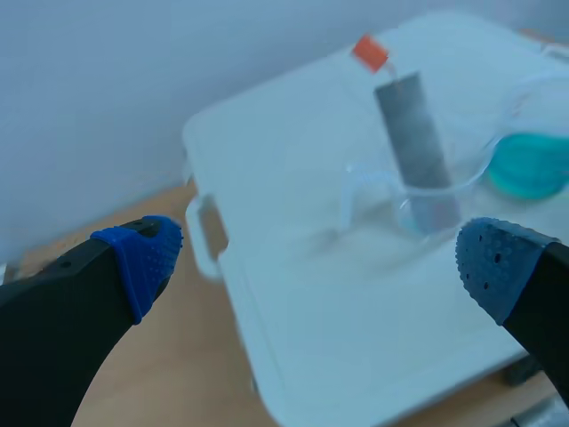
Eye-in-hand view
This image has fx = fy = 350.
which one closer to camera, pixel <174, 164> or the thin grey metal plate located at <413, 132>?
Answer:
The thin grey metal plate located at <413, 132>.
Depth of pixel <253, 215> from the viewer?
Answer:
0.436 metres.
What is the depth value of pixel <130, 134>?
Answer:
0.749 metres.
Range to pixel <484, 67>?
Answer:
0.504 metres.
